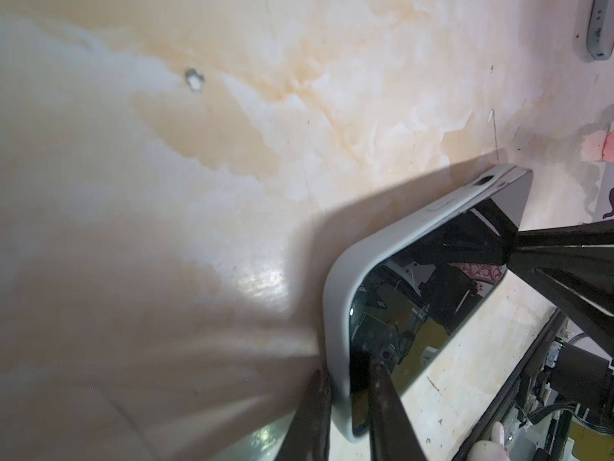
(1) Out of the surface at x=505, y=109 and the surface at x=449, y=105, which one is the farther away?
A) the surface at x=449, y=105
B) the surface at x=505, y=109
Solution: B
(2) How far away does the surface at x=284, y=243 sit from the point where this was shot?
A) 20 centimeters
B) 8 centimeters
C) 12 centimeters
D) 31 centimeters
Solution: B
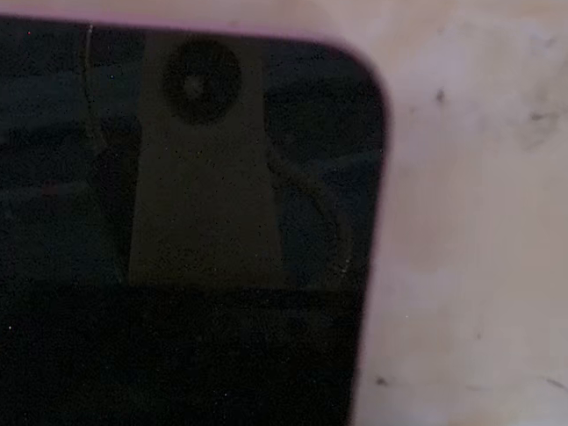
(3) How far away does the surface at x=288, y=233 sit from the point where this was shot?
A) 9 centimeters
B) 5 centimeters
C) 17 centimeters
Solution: A
